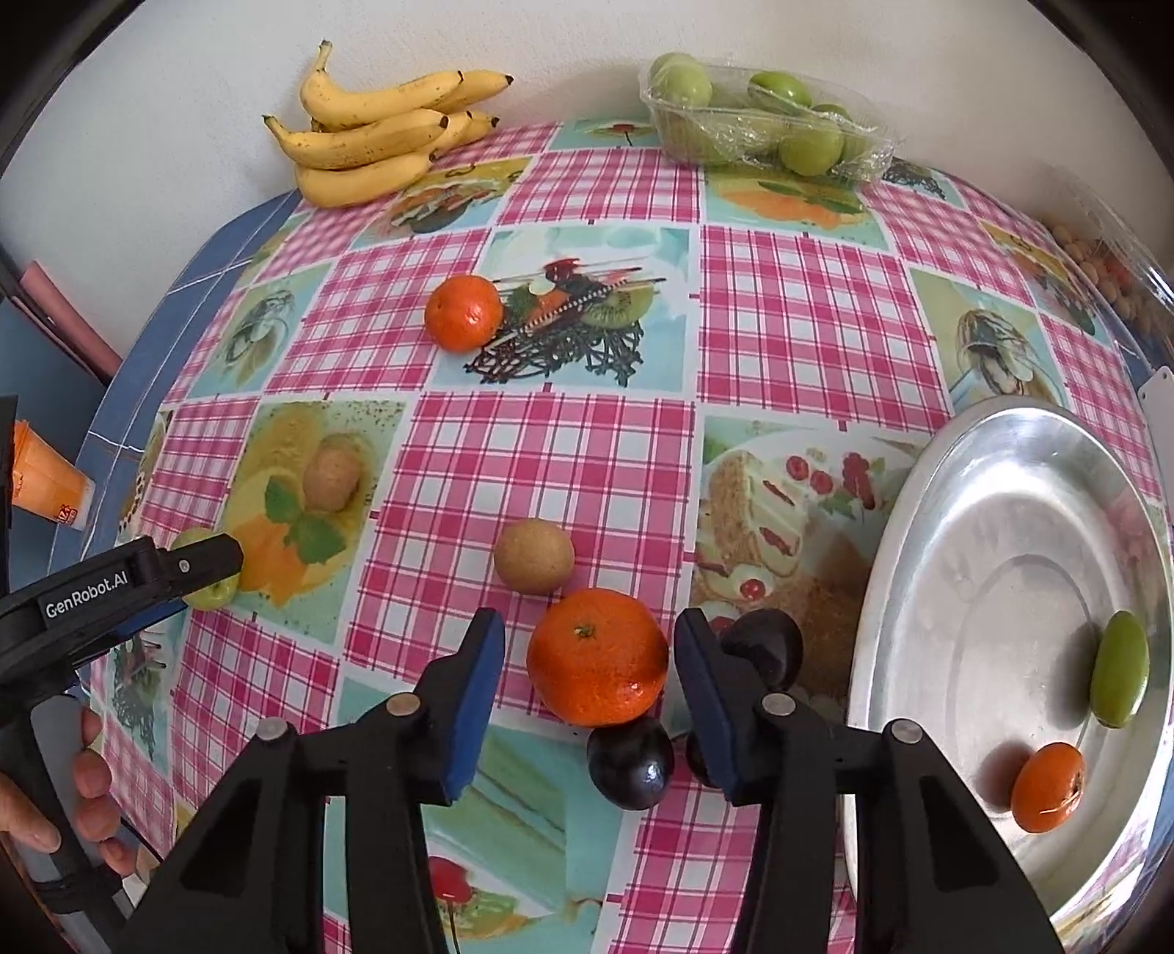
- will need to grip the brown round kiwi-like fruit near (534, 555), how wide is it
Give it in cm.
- 2.7cm
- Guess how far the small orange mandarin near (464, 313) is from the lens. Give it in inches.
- 7.0in
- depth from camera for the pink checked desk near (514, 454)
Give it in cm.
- 17.7cm
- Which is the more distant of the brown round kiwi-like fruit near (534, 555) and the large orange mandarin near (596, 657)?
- The brown round kiwi-like fruit
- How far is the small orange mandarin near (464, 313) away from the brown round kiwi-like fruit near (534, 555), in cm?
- 11.2cm
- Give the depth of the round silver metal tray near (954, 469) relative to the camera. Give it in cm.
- 12.3cm
